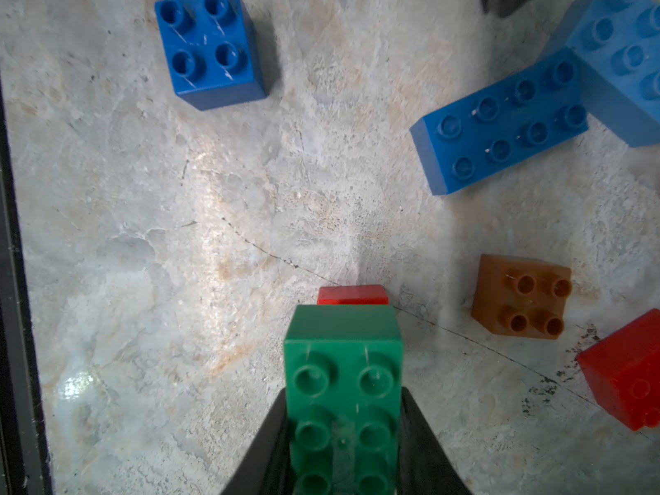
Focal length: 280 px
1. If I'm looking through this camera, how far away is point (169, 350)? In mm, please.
The depth is 144 millimetres.
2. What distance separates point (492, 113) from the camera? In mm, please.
Roughly 109 millimetres from the viewpoint.
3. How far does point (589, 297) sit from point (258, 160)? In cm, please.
About 18.1 centimetres, straight-line.
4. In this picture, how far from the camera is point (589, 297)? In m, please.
Point (589, 297) sits about 0.143 metres away.
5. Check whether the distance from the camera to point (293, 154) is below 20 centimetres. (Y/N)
Y
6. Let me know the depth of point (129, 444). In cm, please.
Somewhere near 15.2 centimetres.
